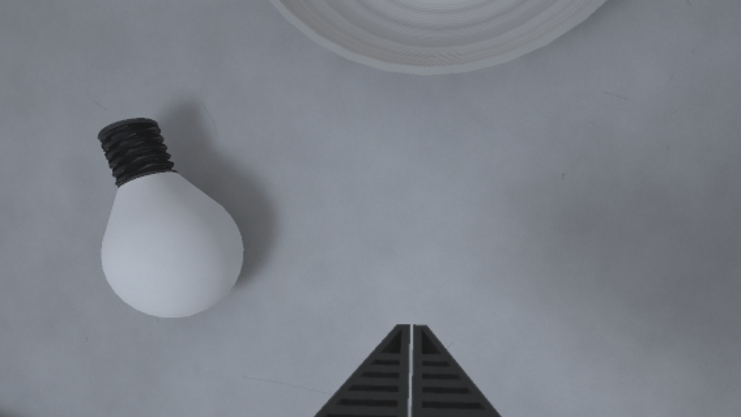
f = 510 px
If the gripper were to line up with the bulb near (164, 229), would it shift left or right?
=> Left
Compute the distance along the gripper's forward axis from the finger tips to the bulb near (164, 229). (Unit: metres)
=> Around 0.07 metres
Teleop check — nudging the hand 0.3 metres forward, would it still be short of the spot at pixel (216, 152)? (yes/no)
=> No
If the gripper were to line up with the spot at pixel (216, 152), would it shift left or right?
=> Left
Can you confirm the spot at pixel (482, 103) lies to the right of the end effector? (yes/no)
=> Yes
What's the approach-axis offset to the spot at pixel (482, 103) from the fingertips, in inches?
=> Around 5 inches
